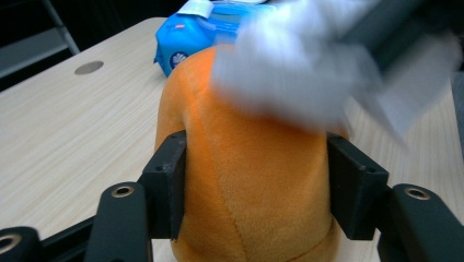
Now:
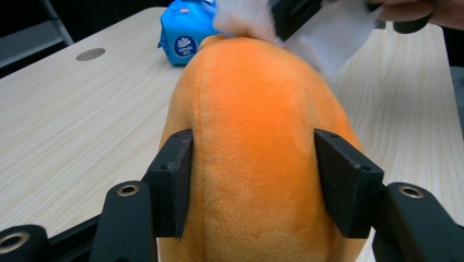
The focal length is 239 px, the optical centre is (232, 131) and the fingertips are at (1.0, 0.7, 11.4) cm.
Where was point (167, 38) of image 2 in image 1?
[163, 54]
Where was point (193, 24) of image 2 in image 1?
[188, 40]
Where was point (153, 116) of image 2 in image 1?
[147, 134]
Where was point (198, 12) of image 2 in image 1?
[193, 28]
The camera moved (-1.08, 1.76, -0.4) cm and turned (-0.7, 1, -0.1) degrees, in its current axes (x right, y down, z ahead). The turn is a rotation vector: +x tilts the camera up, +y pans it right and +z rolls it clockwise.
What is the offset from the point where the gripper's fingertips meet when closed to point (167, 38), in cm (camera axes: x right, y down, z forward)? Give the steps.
Match in image 1: (163, 54)
Lens distortion: small
Without the rotation = (163, 54) rotated by (0.7, -1, 0.1) degrees = (158, 50)
Parallax in y = 50 - 38 = 12 px
Pixels from centre = 50 - 131 = -81 px
Depth = (focal length · move down - pixels from centre · move ahead) / parallax = (239 · 1.76 - (-81) · (-0.4)) / 12 = (420.64 - 32.4) / 12 = 388.24 / 12 = 32.4 cm
Right of the camera = (x - centre x) · depth / focal length = (167 - 232) · 32.4 / 239 = -8.8 cm
Down from the camera = (y - centre y) · depth / focal length = (38 - 131) · 32.4 / 239 = -12.6 cm
From the fingertips = (right, down, depth) - fingertips = (-8.8, -12.6, 32.4) - (1.0, 0.7, 11.4) = (-9.8, -13.3, 21.0) cm
Would closing now pinch that exact spot? no
